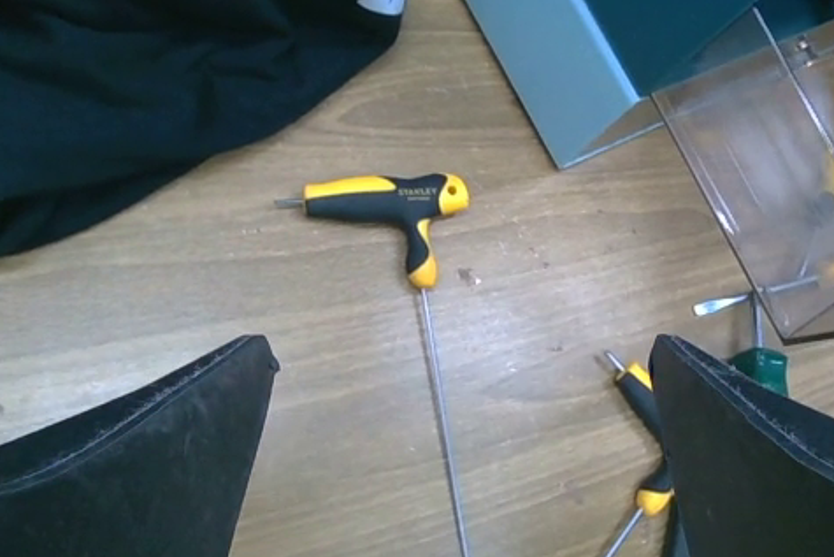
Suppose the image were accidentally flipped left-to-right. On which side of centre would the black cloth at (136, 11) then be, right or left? right
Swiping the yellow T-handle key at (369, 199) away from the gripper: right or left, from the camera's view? left
